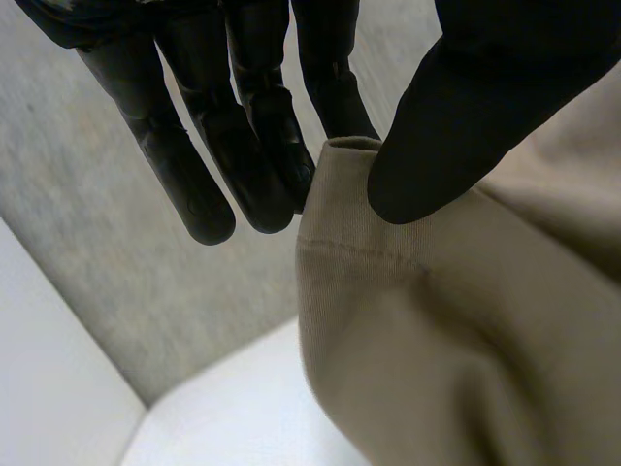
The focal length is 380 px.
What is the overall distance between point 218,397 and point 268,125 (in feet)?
1.558

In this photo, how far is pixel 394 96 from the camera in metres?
0.573

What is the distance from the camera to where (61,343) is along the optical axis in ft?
1.708

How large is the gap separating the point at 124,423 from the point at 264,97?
0.574 metres

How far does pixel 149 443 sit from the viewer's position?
499 millimetres

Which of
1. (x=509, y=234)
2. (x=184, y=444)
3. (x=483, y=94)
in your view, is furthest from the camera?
(x=184, y=444)

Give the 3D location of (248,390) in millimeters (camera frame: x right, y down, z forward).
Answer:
(-82, 202, 496)

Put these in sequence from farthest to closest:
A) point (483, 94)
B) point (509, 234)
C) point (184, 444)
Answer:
point (184, 444)
point (509, 234)
point (483, 94)

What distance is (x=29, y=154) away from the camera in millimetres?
541

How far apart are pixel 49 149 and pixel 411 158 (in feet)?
2.027

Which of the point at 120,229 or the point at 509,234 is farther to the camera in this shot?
the point at 120,229

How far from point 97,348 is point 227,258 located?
241 mm

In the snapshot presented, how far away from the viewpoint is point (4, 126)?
1.745ft

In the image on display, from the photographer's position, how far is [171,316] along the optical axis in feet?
1.973

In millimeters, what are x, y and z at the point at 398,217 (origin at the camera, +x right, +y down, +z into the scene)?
(23, -5, 99)

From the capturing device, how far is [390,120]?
57.9cm

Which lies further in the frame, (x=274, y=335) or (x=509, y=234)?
(x=274, y=335)

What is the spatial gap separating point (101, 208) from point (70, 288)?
13.6 centimetres

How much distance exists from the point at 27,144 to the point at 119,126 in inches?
5.18

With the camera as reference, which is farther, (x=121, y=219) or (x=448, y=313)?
(x=121, y=219)

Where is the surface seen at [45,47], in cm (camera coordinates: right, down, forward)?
(-36.6, -26.0, 51.9)

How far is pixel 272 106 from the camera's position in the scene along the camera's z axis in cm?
13.6

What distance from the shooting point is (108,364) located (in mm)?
583
